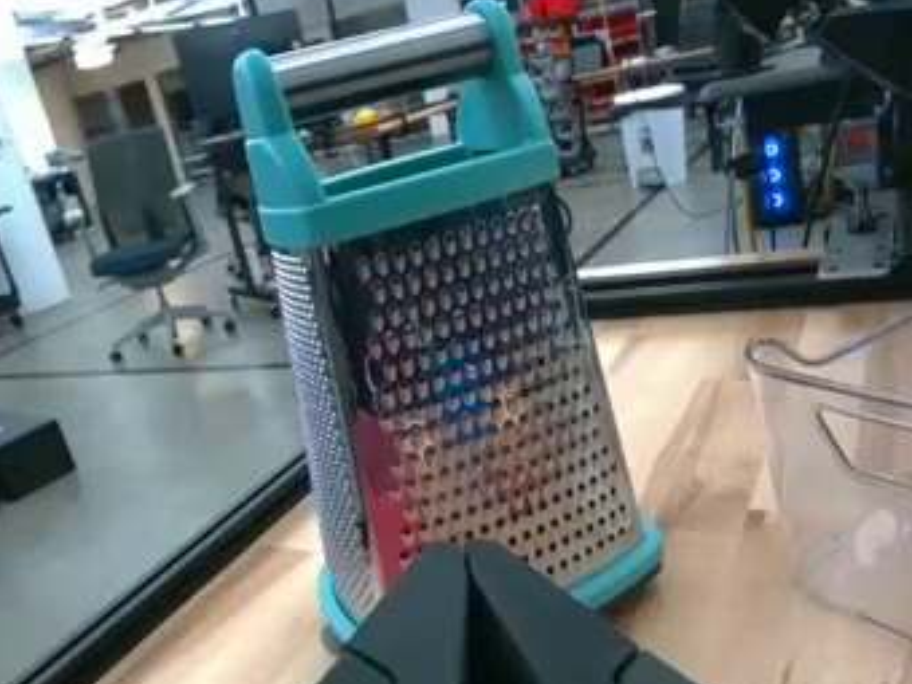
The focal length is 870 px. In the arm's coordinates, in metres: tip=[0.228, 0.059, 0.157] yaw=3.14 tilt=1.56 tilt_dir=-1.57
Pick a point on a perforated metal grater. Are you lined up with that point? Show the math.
Perforated metal grater: pixel (460, 425)
Spot straight below the gripper: below the picture
Error right in the picture ≈ 0.004 m
Error up in the picture ≈ 0.216 m
Picture right, in the arm's axes = (cos(yaw), sin(yaw)) = (cos(3.14), sin(3.14)) = (-1.000, 0.002)
Picture up, in the arm's axes = (-sin(yaw), cos(yaw)) = (-0.002, -1.000)
Move = error right * picture right + error up * picture up = 0.004 * (-1.000, 0.002) + 0.216 * (-0.002, -1.000) = (-0.004, -0.216) m
Goal = tip + move = (0.228, 0.059) + (-0.004, -0.216) = (0.224, -0.157) m
Length of the move = sqrt((-0.004)^2 + (-0.216)^2) = 0.216 m
Lined up (within 0.02 m)? 0.216 >= 0.02, so no
